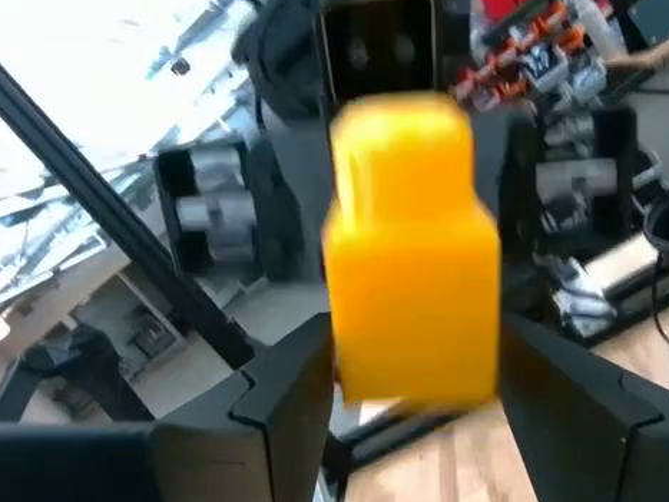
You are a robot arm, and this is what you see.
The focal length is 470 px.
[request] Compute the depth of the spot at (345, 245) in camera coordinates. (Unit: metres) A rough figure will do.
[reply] Around 0.08 metres.
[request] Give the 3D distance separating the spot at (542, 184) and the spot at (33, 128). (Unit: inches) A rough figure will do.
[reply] Around 24 inches.
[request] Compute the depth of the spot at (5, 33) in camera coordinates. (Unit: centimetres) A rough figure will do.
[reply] Around 317 centimetres.
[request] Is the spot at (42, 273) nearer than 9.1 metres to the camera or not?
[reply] Yep.
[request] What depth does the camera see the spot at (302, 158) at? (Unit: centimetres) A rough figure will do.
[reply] Around 16 centimetres.
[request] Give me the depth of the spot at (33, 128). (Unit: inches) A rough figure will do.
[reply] Around 23 inches.
